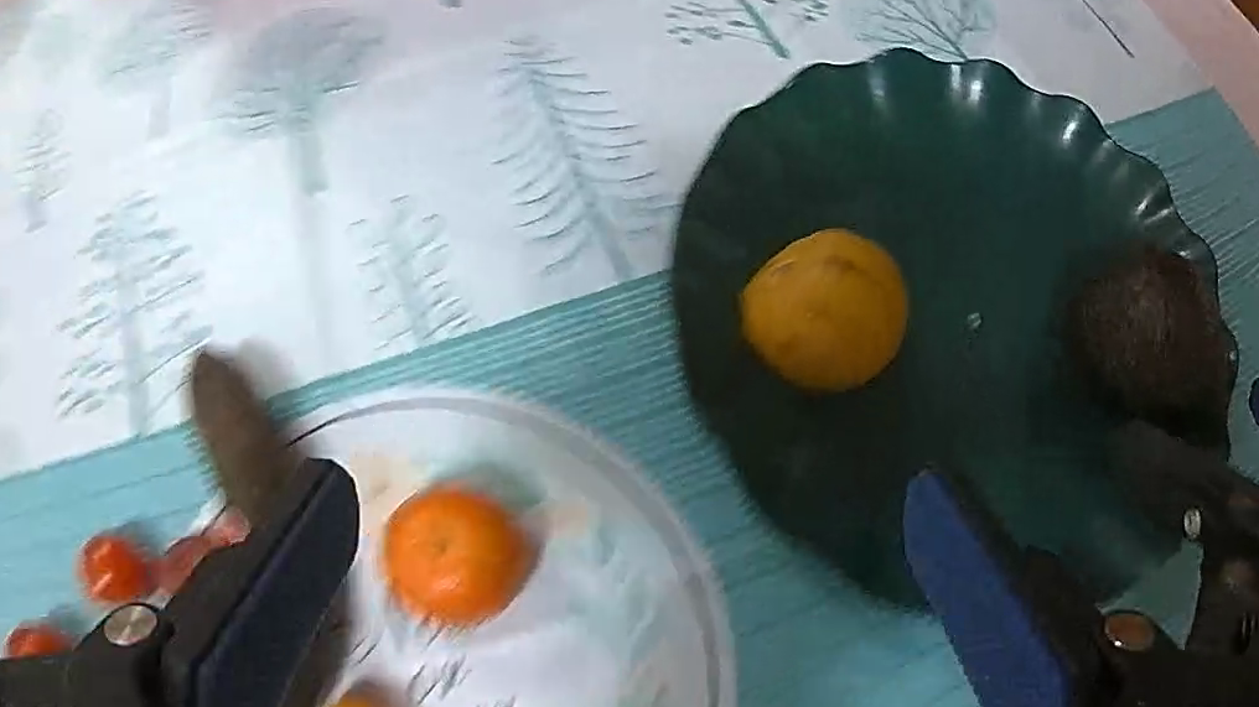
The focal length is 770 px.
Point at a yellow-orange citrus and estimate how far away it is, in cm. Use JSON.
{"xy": [824, 306], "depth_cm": 22.6}
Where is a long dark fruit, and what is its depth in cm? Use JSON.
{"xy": [231, 431], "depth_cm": 22.6}
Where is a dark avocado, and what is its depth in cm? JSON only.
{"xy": [1146, 337], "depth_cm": 21.9}
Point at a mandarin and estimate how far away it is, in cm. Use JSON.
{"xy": [452, 551], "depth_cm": 20.7}
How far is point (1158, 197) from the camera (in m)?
0.277
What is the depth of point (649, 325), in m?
0.280
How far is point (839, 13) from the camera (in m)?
0.364
